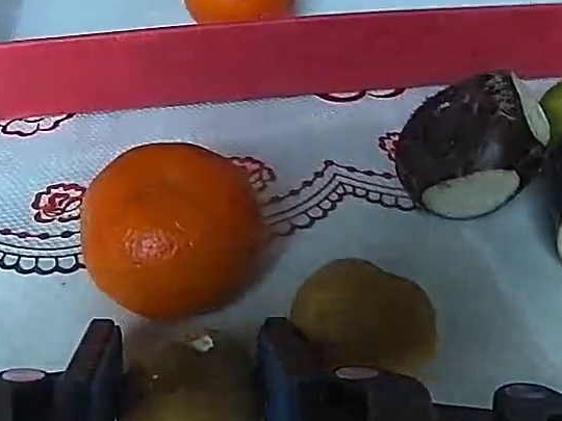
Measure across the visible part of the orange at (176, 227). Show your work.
True size ≈ 4.2 cm
Opposite edges: (83, 251), (259, 207)
Size in the image = sqrt((259 - 83)^2 + (251 - 207)^2) = 181 px
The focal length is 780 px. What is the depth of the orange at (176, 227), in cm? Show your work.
Depth = focal length * true size / size in the image = 780 * 4.2 / 181 = 18.1 cm
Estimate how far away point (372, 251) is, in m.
0.20
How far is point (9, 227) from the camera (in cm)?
22.0
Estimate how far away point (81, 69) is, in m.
0.25
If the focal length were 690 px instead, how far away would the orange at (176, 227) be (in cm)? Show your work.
Depth = focal length * true size / size in the image = 690 * 4.2 / 181 = 16.0 cm
